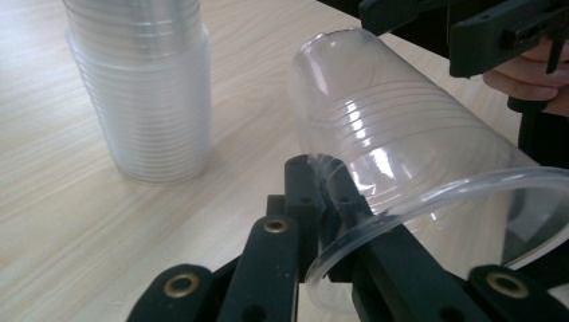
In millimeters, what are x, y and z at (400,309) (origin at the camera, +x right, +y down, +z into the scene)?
(21, 26, 51)

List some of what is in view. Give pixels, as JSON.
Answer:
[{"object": "cup", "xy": [404, 153]}]

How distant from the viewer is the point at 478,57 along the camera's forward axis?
11.9 cm

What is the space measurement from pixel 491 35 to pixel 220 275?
133 mm

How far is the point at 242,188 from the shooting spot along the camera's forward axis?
0.708 ft

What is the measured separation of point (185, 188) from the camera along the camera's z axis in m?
0.207

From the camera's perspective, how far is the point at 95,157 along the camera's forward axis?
210mm

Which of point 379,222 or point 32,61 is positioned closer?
point 379,222

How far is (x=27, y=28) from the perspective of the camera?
0.990ft

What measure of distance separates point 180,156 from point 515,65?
0.741 feet

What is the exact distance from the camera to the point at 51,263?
159 millimetres

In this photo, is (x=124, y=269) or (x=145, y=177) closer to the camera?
(x=124, y=269)

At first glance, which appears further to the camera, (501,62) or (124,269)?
(124,269)

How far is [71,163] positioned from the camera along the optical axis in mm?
204

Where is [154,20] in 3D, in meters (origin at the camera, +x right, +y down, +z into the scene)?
(-0.059, -0.064, 0.132)

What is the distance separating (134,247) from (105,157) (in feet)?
0.258

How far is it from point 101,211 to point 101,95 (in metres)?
0.077

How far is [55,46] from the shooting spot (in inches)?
11.41
